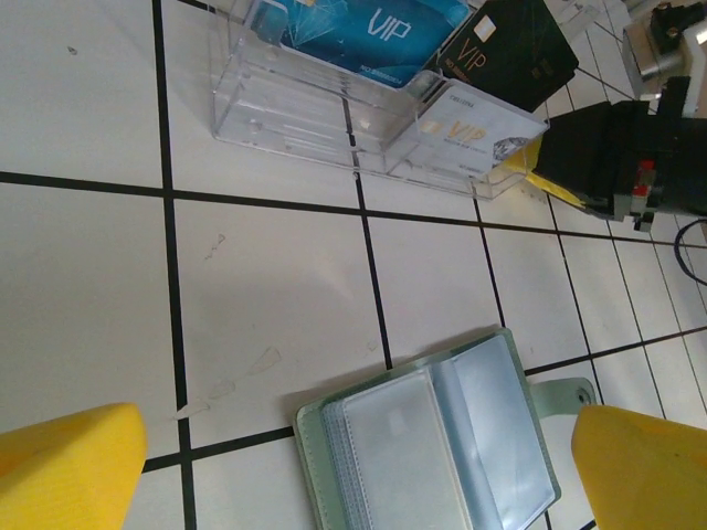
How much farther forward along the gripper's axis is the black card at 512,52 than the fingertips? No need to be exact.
about 17 centimeters
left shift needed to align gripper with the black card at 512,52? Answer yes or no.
no
